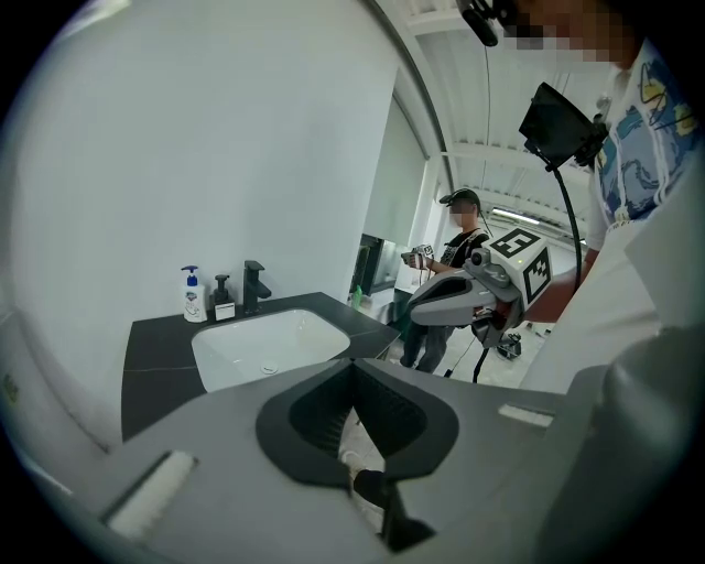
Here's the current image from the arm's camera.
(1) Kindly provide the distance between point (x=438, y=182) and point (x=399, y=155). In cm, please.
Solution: About 123.9 cm.
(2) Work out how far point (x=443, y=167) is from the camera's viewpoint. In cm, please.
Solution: About 212.6 cm.
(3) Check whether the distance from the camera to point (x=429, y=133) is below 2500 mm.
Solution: Yep.
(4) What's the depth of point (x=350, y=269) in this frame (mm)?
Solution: About 1033 mm.
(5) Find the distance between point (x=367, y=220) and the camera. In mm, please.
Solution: About 1293 mm.
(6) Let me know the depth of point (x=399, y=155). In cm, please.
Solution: About 137.8 cm.
